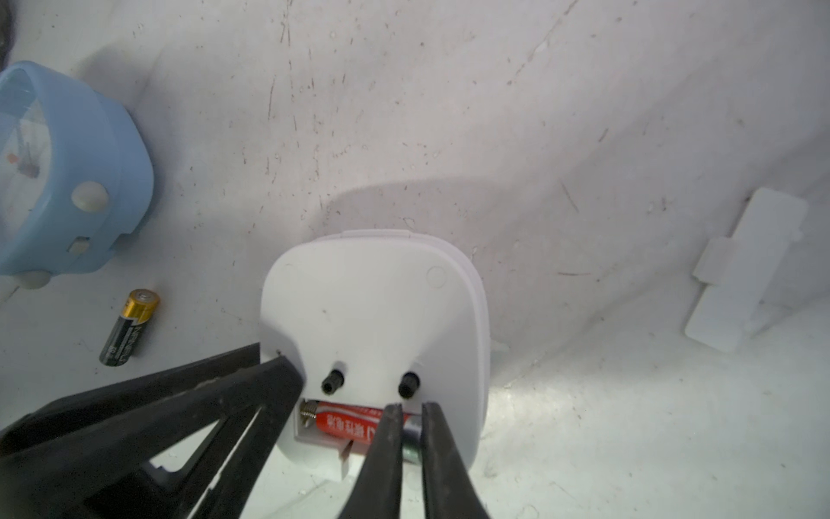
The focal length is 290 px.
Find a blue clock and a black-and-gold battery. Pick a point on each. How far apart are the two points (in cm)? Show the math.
Blue clock: pixel (68, 180), depth ≈ 13.4 cm
Black-and-gold battery: pixel (129, 328), depth ≈ 17.4 cm
Offset in the image plane ≈ 7.4 cm
Depth offset = 17.4 − 13.4 = 4.0 cm
Total distance = √(offset in the image plane² + depth offset²) = √(7.4² + 4.0²) = 8.4 cm
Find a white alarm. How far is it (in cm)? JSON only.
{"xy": [372, 314], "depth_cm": 10.5}
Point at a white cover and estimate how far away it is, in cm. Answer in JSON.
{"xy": [746, 269], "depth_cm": 10.9}
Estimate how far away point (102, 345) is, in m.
0.197
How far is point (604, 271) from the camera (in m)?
0.121
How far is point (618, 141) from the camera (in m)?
0.118
